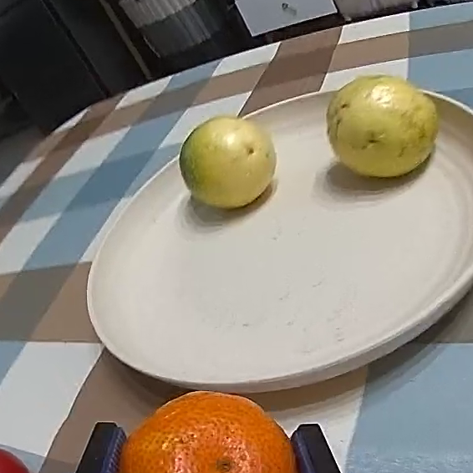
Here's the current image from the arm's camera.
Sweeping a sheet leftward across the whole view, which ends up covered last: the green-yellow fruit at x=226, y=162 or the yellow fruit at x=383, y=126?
the green-yellow fruit
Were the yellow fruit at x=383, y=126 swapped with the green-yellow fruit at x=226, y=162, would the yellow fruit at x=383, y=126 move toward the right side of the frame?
no
